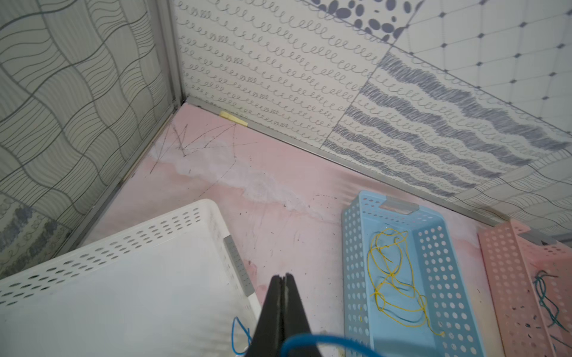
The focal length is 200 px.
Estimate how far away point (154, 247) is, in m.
0.32
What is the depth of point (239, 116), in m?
0.52
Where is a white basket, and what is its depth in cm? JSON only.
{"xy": [141, 294], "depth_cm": 29.3}
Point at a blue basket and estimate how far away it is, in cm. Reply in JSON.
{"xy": [376, 212], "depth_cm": 44.3}
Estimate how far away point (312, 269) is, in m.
0.38
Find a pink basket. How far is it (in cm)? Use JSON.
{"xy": [515, 258], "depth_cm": 45.2}
